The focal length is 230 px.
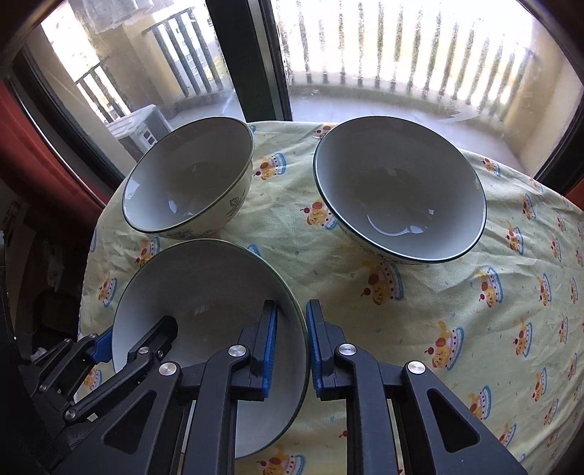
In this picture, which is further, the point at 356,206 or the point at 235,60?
the point at 235,60

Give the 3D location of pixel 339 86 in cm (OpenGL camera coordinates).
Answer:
(10.1, 33.1, -35.9)

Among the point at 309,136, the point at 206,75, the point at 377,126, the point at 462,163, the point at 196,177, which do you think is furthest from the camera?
the point at 206,75

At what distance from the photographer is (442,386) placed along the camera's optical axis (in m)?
0.053

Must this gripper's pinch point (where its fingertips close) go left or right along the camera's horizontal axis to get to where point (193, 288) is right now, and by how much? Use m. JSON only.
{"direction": "left", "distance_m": 0.063}

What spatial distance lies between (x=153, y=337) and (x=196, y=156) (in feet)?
0.549

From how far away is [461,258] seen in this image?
16.6cm

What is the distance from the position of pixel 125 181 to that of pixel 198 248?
0.778 ft

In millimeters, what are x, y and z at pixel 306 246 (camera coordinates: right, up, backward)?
(14, 3, -190)

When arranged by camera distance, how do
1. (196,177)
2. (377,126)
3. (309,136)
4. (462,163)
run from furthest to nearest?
(309,136) > (196,177) > (377,126) > (462,163)

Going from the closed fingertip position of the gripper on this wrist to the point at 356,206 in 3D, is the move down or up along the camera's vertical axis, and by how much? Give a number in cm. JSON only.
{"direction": "up", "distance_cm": 6.9}

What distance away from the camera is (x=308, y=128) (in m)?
0.249

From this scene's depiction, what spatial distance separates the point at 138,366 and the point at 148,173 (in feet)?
0.575

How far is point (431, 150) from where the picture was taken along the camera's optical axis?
14.5 cm

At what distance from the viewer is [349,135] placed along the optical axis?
15.4 centimetres

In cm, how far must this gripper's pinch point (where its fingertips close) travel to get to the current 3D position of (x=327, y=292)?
5.2

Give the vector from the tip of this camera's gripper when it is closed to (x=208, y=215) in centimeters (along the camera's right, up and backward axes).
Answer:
(-5.5, 5.9, -1.1)

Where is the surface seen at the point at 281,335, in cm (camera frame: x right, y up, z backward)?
(-0.4, -4.4, -11.0)

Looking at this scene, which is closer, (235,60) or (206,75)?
(235,60)

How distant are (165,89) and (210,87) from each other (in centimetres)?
46.2

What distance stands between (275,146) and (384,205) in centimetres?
14.6

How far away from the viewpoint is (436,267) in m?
0.168

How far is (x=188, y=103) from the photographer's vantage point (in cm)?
172.2

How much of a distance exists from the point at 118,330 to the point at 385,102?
20.98 inches

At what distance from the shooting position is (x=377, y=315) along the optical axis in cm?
16.0

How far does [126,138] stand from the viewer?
0.891 metres
